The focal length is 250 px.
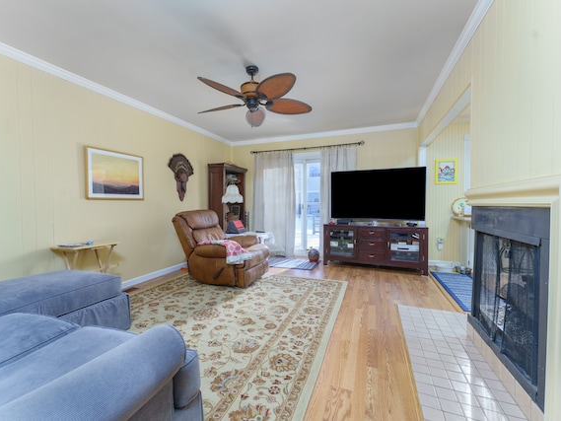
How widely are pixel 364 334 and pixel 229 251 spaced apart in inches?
67.3

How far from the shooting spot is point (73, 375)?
64 centimetres

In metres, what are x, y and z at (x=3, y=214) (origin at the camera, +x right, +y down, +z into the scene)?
(-2.44, 0.04, 2.19)

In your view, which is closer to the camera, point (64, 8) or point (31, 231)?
point (64, 8)

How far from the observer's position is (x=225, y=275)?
312 cm

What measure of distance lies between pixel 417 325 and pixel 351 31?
249 centimetres

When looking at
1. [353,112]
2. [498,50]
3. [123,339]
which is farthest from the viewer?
[353,112]

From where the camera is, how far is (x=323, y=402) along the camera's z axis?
1370 millimetres

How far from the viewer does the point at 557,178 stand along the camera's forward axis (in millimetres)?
1016

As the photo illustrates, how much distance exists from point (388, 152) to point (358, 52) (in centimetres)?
246

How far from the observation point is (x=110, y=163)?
10.0 ft

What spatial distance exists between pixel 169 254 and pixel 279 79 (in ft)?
10.3

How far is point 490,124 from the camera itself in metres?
1.67

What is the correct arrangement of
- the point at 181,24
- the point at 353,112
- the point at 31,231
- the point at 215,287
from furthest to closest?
the point at 353,112 → the point at 215,287 → the point at 31,231 → the point at 181,24

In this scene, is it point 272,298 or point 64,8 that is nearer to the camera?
point 64,8

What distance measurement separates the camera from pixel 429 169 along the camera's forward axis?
4306 millimetres

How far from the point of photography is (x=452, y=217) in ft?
13.8

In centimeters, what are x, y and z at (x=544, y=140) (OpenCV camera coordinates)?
(118, -31, 117)

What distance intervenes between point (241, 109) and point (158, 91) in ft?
3.61

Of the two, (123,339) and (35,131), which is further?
(35,131)

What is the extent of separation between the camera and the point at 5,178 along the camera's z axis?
220cm

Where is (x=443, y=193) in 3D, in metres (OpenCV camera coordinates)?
(2.67, -0.27, 4.24)

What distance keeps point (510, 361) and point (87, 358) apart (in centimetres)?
205
